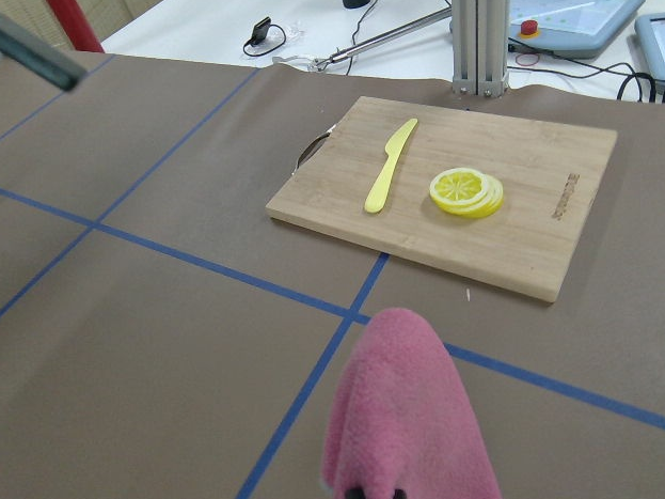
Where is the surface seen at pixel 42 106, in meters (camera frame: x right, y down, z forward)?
(-0.566, -0.279, 0.961)

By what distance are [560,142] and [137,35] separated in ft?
4.225

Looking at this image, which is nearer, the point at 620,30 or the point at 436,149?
the point at 436,149

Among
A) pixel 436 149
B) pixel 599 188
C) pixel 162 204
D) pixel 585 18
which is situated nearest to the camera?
pixel 599 188

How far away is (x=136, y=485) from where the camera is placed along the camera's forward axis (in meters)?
0.408

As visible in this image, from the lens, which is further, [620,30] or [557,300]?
[620,30]

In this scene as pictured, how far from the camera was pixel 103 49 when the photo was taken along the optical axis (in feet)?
4.497

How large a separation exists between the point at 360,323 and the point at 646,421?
0.236m

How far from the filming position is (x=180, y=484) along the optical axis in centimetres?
40.1

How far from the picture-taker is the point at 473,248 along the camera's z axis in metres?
0.476

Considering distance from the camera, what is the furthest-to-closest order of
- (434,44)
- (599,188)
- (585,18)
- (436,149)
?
(434,44)
(585,18)
(436,149)
(599,188)

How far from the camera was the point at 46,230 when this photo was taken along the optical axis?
0.679 meters

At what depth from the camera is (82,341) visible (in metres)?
0.529

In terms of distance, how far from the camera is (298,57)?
1.101 metres

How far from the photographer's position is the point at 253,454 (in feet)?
1.324

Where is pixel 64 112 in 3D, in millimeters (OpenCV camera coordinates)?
(-498, -254, 917)

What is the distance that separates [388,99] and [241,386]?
432 mm

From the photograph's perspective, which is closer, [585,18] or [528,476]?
[528,476]

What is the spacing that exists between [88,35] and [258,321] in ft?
3.666

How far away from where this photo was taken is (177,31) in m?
1.369

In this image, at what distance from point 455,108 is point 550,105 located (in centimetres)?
11.6

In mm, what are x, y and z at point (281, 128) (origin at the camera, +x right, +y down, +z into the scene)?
(-75, -176, 719)

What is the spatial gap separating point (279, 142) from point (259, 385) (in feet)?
1.217
